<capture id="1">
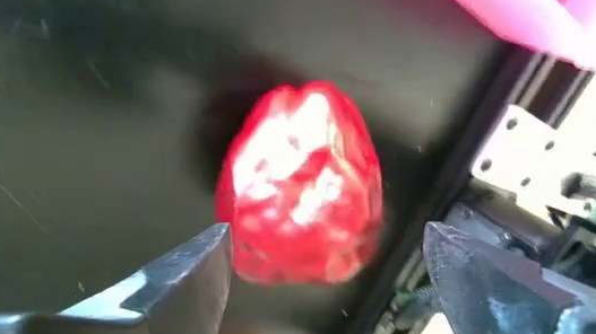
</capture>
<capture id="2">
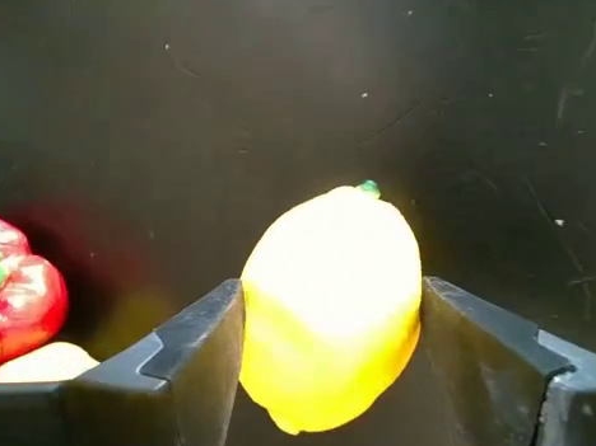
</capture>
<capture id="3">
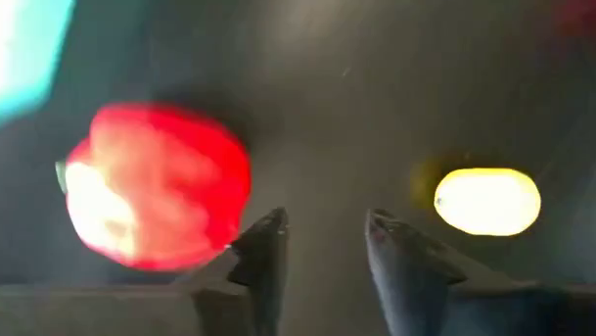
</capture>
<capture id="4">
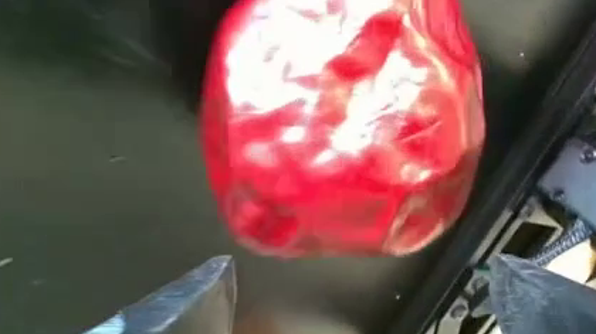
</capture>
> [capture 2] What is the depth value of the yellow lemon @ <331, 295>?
9.7cm
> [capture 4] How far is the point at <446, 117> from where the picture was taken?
10.0cm
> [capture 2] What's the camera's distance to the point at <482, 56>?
11.9cm
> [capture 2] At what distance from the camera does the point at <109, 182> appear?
16.1cm
